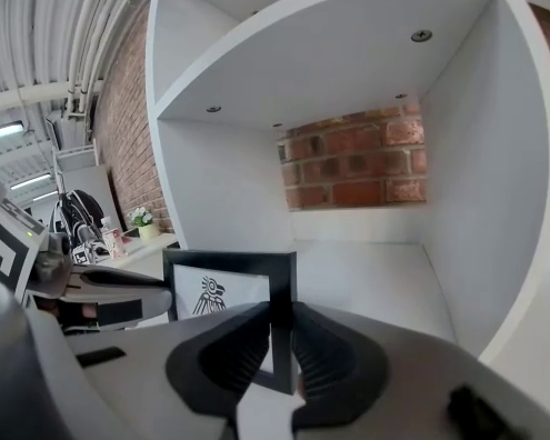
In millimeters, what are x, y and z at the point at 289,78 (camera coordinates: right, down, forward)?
(11, -120, 117)

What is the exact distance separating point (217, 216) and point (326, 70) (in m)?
0.190

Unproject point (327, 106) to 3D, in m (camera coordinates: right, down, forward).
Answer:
(0.069, -0.152, 0.192)

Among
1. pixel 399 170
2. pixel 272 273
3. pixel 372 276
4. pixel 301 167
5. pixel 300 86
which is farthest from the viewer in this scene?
pixel 301 167

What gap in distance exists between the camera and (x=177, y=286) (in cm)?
15.1

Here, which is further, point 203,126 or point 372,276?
point 372,276

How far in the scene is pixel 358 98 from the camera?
0.550ft

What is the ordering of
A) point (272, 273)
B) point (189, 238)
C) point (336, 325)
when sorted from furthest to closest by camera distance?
point (189, 238)
point (272, 273)
point (336, 325)

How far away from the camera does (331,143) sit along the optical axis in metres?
0.346

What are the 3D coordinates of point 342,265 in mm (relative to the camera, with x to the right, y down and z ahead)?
(104, 70, 243)

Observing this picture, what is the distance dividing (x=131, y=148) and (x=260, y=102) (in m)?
1.312

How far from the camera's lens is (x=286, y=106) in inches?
7.05

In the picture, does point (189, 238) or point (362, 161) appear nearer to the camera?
point (189, 238)

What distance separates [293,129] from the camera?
37.9 cm

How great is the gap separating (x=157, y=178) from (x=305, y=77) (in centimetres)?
97.3

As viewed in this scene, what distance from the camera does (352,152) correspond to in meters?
0.329

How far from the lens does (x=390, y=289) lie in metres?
0.169

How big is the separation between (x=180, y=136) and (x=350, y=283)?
0.883 ft

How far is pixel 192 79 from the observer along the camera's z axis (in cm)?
9.4

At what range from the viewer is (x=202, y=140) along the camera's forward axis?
0.182 m

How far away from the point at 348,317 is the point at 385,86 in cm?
21.8

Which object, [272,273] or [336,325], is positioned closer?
[336,325]

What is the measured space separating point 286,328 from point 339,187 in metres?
0.333
